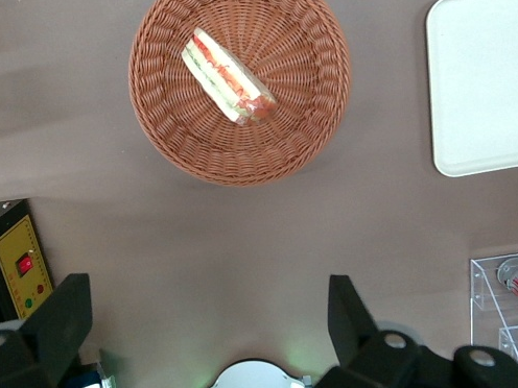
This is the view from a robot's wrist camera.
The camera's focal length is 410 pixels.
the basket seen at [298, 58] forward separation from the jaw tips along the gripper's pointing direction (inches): 16.7
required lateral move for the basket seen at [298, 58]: right
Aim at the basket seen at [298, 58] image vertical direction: up
